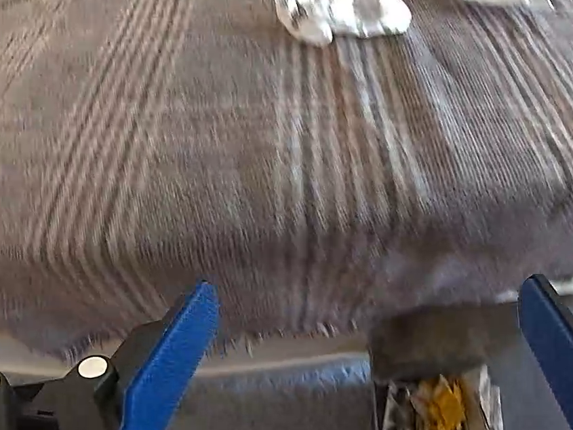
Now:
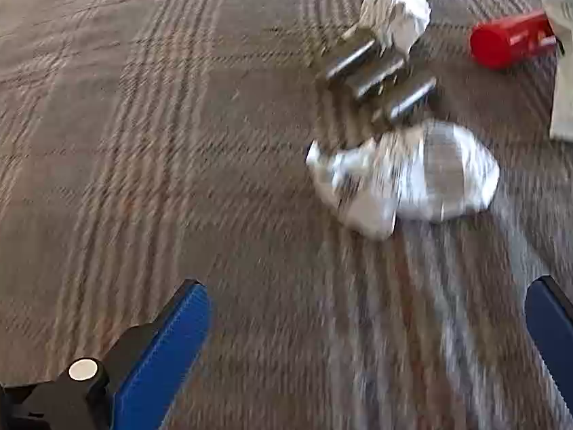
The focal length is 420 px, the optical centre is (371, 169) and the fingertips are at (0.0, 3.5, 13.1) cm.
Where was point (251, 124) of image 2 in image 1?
out of view
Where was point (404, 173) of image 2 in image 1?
[338, 3]
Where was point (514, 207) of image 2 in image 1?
[422, 36]
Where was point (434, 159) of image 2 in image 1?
out of view
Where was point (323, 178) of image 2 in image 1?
[281, 3]
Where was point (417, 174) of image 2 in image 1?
[347, 5]
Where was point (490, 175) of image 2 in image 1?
[401, 10]
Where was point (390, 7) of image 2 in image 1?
out of view
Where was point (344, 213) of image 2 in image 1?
[296, 31]
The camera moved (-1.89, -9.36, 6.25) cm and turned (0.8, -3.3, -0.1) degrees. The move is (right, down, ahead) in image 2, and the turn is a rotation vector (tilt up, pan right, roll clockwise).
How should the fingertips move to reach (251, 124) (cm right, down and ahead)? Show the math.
Match in image 1: out of view, so can't triangulate
Estimated depth ≈ 20.5 cm
Right of the camera ≈ -6.1 cm
Down from the camera ≈ -2.3 cm
From the fingertips = (right, down, depth) - fingertips = (-6.1, -2.3, 20.5) - (0.0, 3.5, 13.1) = (-6.1, -5.8, 7.4) cm
Would the fingertips close on that exact spot? no
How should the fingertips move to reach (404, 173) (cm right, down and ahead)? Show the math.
Match in image 1: (338, 3)
Lens distortion: too large to triangulate
Estimated depth ≈ 16.5 cm
Right of the camera = (x - centre x) * depth / focal length = (404 - 371) * 16.5 / 420 = 1.3 cm
Down from the camera = (y - centre y) * depth / focal length = (173 - 169) * 16.5 / 420 = 0.2 cm
From the fingertips = (right, down, depth) - fingertips = (1.3, 0.2, 16.5) - (0.0, 3.5, 13.1) = (1.3, -3.3, 3.4) cm
Would the fingertips close on that exact spot? no
